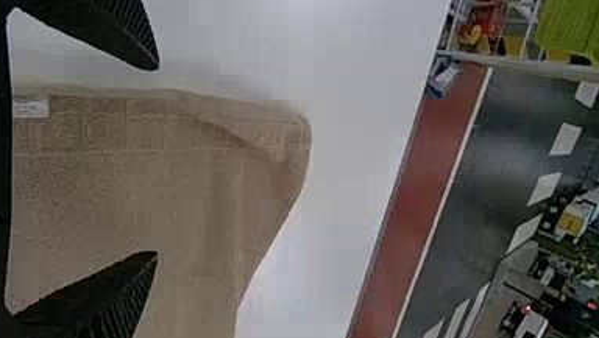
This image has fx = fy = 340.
**Let me know the depth of the spot at (46, 105). Report lengths in cm.**
24.0

**Let me know the depth of the small label located at (30, 108). Report lengths in cm.**
23.5

**Let me know the depth of the spot at (591, 116). Report lengths in cm.**
694.6

**Let me know the depth of the spot at (359, 21). Report lengths in cm.**
40.4

**Let me know the depth of the spot at (339, 299). Report lengths in cm.**
61.7

